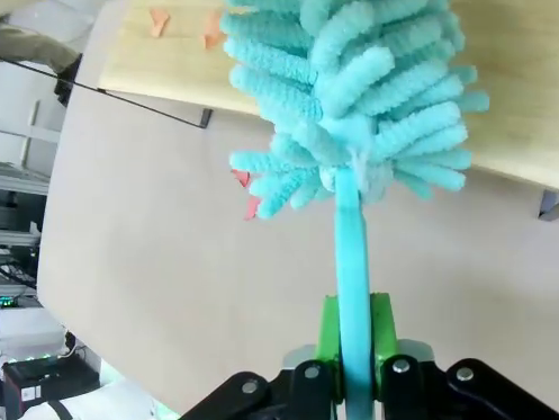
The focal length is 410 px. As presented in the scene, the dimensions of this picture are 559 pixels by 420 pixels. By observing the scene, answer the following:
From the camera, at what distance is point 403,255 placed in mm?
351

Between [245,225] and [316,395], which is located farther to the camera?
[245,225]

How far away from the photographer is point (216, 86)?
263 millimetres

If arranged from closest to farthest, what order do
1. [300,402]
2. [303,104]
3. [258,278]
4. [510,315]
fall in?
[300,402]
[303,104]
[510,315]
[258,278]

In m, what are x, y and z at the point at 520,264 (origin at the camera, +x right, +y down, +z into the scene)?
(0.197, 0.045, 0.295)

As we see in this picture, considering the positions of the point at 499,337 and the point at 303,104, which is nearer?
the point at 303,104

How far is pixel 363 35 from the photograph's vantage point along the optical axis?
115 millimetres

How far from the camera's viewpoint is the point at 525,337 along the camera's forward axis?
0.28 meters

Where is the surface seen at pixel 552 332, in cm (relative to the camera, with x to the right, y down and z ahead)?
(22.2, 10.1, 27.2)

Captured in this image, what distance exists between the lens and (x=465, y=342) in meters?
0.31

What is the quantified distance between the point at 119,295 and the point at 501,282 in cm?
47.3

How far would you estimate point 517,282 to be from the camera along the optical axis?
11.57 inches

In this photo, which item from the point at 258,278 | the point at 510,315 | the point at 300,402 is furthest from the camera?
the point at 258,278

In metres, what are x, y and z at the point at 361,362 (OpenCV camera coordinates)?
(0.023, 0.043, 0.110)

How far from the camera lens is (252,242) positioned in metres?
0.43

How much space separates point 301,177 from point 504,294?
0.26 metres

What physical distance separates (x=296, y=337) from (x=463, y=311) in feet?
0.53

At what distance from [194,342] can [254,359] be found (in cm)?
8.7

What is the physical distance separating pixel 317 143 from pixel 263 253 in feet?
1.01

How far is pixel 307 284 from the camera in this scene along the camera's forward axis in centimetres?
38.7

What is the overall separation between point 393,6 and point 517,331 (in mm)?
289

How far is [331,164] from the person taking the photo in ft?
0.40

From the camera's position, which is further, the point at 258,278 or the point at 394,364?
the point at 258,278
